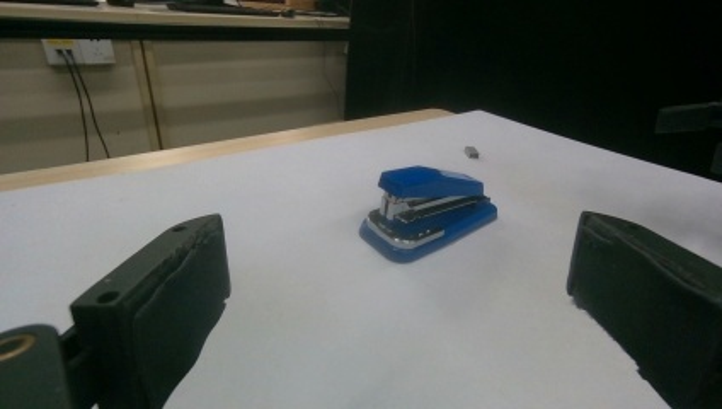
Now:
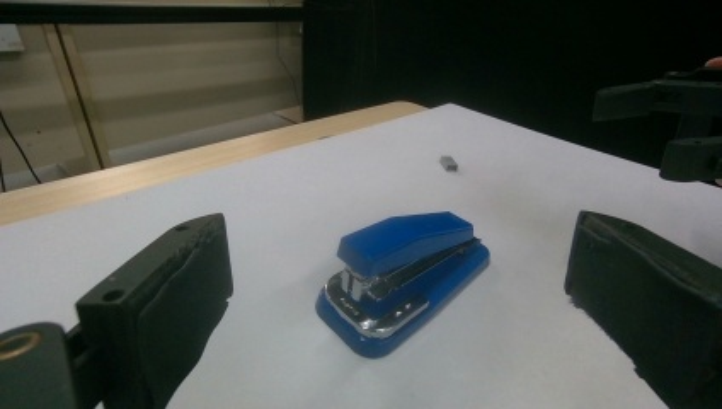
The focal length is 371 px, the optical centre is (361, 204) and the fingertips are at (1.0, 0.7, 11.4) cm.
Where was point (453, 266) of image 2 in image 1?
[467, 214]
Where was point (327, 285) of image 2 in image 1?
[368, 216]
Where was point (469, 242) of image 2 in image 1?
[480, 198]
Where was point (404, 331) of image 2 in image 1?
[424, 248]
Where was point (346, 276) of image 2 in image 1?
[383, 203]
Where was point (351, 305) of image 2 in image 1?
[386, 226]
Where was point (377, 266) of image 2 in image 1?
[406, 190]
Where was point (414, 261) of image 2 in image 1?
[436, 202]
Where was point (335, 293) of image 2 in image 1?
[374, 218]
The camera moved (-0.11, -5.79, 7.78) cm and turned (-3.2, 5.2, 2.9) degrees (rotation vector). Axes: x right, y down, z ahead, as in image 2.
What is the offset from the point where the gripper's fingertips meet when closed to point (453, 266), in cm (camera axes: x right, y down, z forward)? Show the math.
In image 1: (467, 214)
Lens distortion: small
Without the rotation = (467, 214) rotated by (3.2, -5.2, -2.9) degrees = (431, 189)
Disparity in y = 189 - 266 = -77 px
Pixels from centre = 189 - 204 = -15 px
Depth = (focal length * move down - pixels from centre * move ahead) / disparity = (371 * (-5.79) - (-15) * 7.78) / (-77) = (-2148.09 - (-116.7)) / (-77) = -2031.39 / (-77) = 26.4 cm
Right of the camera = (x - centre x) * depth / focal length = (453 - 361) * 26.4 / 371 = 6.5 cm
Down from the camera = (y - centre y) * depth / focal length = (266 - 204) * 26.4 / 371 = 4.4 cm
From the fingertips = (right, down, depth) - fingertips = (6.5, 4.4, 26.4) - (1.0, 0.7, 11.4) = (5.5, 3.7, 15.0) cm
Would closing now pinch that exact spot? no
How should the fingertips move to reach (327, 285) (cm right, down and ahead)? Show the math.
In image 1: (368, 216)
Lens distortion: small
Without the rotation = (368, 216) rotated by (3.2, -5.2, -2.9) degrees = (334, 196)
Disparity in y = 196 - 285 = -89 px
Pixels from centre = 196 - 204 = -8 px
Depth = (focal length * move down - pixels from centre * move ahead) / disparity = (371 * (-5.79) - (-8) * 7.78) / (-89) = (-2148.09 - (-62.24)) / (-89) = -2085.85 / (-89) = 23.4 cm
Right of the camera = (x - centre x) * depth / focal length = (327 - 361) * 23.4 / 371 = -2.1 cm
Down from the camera = (y - centre y) * depth / focal length = (285 - 204) * 23.4 / 371 = 5.1 cm
From the fingertips = (right, down, depth) - fingertips = (-2.1, 5.1, 23.4) - (1.0, 0.7, 11.4) = (-3.1, 4.4, 12.0) cm
Would closing now pinch that exact spot? no
